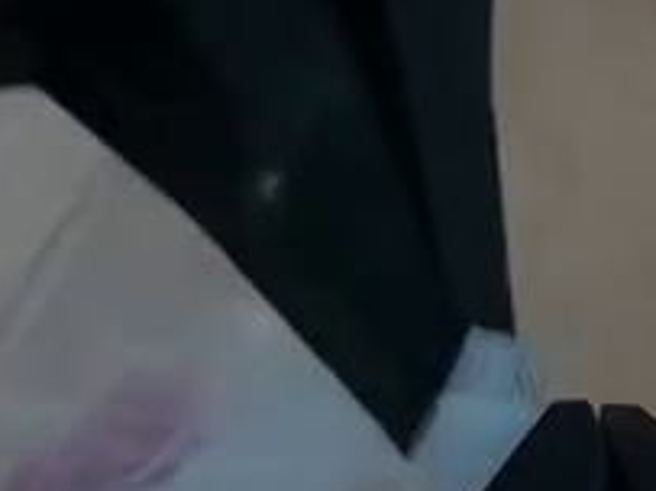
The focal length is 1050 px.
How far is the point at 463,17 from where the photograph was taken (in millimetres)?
116

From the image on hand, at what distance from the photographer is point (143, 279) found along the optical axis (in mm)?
281

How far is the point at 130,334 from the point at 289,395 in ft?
0.145

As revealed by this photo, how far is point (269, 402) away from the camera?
0.836ft

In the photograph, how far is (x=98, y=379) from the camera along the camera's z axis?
0.863 ft

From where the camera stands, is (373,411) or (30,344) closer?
(373,411)

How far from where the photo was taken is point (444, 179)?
0.112 meters

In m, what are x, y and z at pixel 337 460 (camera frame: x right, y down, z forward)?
(0.003, 0.050, 0.244)

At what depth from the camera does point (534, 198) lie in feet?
0.945

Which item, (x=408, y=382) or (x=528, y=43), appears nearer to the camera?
(x=408, y=382)

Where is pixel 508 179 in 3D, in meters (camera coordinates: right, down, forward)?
(0.052, -0.019, 0.293)

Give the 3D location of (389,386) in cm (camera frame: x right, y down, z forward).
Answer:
(0.7, 1.5, 11.1)

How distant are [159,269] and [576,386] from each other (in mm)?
112

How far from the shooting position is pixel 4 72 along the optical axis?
0.437 ft

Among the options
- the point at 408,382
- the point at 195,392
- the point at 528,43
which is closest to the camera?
the point at 408,382

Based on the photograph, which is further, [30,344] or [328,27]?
[30,344]

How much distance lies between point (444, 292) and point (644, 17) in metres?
0.253

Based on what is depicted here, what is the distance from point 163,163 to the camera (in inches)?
5.10

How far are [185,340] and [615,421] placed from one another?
0.183m

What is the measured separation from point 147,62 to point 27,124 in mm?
206

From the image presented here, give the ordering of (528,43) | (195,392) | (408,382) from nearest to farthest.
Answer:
(408,382) < (195,392) < (528,43)

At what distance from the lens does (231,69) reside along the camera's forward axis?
0.351ft
